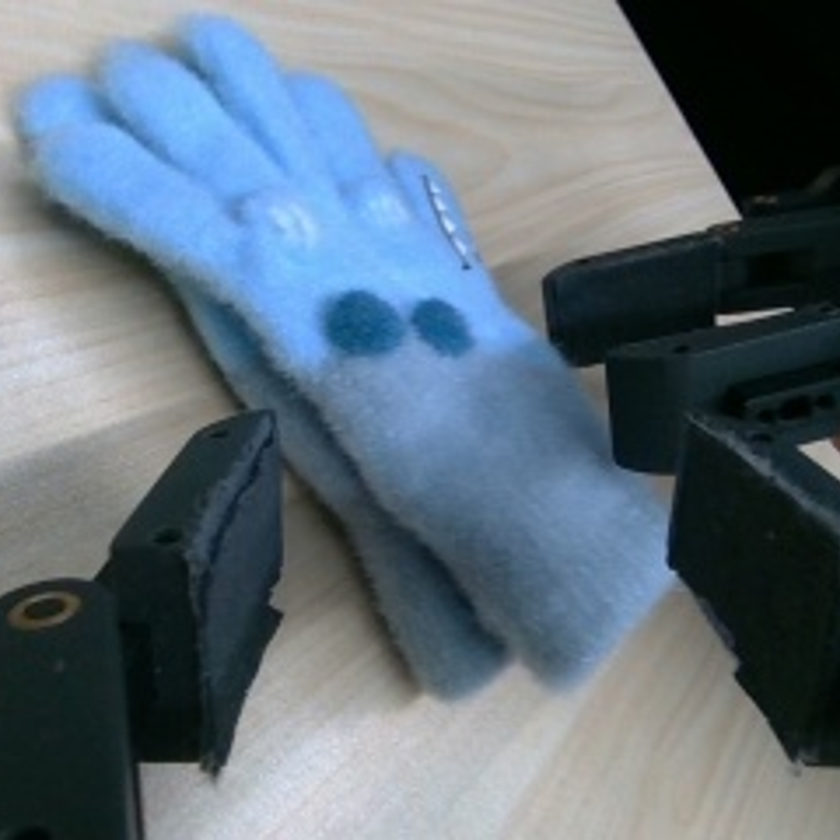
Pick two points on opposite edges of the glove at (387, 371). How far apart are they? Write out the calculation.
True size ≈ 13.1 cm
Edge pixels: (138, 45), (604, 654)
Size in the image = √((604 − 138)² + (654 − 45)²) = 767 px
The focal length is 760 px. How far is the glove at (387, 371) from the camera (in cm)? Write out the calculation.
Distance from the camera = focal length × true size ÷ size in the image = 760 × 13.1 ÷ 767 = 13.0 cm
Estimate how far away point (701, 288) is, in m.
0.170
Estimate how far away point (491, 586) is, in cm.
12.3
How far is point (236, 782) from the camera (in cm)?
10.5
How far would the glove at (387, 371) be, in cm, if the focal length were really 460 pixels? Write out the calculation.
Distance from the camera = focal length × true size ÷ size in the image = 460 × 13.1 ÷ 767 = 7.9 cm
